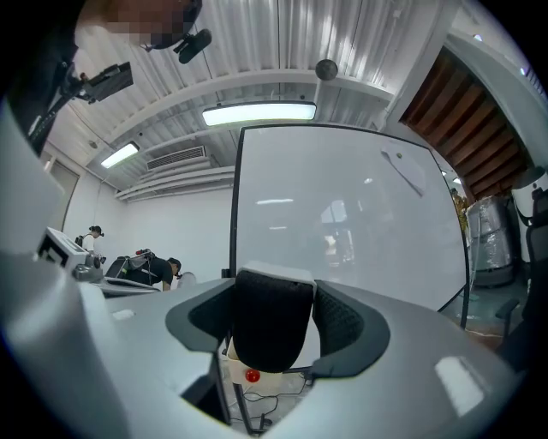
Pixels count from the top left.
Using depth, how far is pixel 368,133 from the eraser at pixel 273,330?
Answer:
It's about 81.2 centimeters.
If you measured from the camera, would the eraser at pixel 273,330 or pixel 354,117 be closer?
Answer:
The closer one is the eraser at pixel 273,330.
Less than 510 centimeters between the lens and pixel 198,251?
Answer:
yes
What depth would a depth sensor at the camera report for pixel 241,228?
Answer:
Estimated at 36.8 centimeters.
Where along the depth axis is pixel 289,111, counting from the camera?
Answer:
The depth is 112.4 centimeters.
